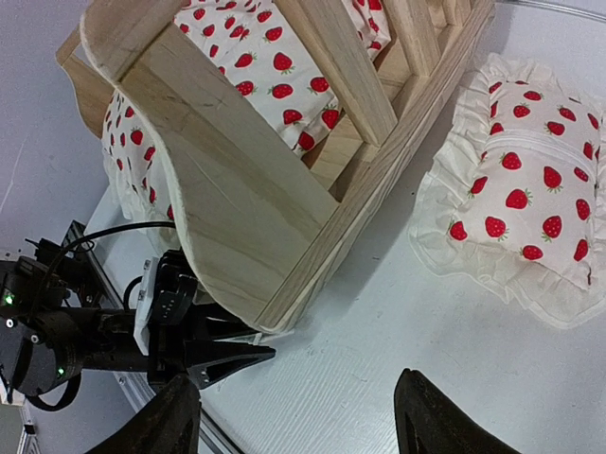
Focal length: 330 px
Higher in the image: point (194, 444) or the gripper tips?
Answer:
The gripper tips are higher in the image.
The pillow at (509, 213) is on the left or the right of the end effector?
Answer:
Right, as far as I can tell.
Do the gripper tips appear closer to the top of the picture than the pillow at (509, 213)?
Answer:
No.
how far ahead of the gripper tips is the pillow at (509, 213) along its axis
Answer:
That'd be 0.131 m.
